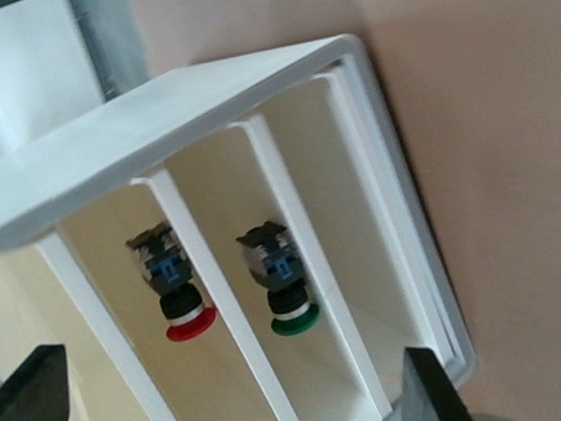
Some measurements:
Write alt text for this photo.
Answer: Two push buttons, one red and one green, sit in separate compartments of a white divided bin.
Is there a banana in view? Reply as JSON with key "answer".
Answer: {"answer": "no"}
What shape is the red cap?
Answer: Round, like a disc
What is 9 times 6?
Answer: 54
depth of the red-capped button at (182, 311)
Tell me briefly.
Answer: About 40.0 cm.
